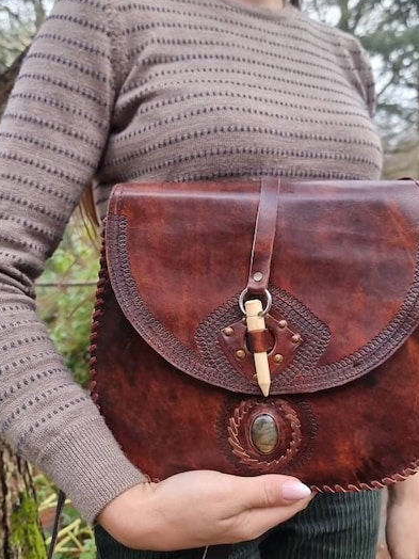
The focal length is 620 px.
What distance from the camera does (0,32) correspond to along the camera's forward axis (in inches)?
65.8

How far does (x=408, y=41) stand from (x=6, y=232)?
537 centimetres

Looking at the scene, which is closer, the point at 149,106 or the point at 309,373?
the point at 309,373

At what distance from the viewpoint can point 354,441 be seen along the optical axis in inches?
27.1

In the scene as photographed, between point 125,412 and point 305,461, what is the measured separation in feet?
0.69

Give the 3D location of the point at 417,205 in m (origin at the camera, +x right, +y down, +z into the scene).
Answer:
(0.24, -0.09, 0.70)

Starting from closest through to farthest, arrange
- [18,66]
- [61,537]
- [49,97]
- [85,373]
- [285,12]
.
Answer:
[49,97] < [285,12] < [18,66] < [61,537] < [85,373]

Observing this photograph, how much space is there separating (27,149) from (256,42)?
43cm

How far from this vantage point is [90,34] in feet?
2.58

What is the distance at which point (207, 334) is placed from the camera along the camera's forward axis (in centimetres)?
68

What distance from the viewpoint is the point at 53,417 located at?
0.65 m

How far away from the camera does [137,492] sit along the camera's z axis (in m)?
0.64

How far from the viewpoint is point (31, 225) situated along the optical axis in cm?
72

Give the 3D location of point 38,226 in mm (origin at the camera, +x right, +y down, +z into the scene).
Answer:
(-199, -62, 730)

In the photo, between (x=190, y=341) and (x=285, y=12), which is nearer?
(x=190, y=341)

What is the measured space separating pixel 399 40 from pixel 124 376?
535 cm

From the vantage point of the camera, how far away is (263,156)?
0.84 meters

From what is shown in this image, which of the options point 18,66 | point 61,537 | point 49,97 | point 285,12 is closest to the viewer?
point 49,97

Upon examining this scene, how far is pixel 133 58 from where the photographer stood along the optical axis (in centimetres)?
82

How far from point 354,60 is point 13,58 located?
3.47 feet

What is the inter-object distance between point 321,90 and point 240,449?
605 mm

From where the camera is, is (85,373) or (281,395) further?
(85,373)

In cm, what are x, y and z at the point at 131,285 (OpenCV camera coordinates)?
(-9, 1, 69)
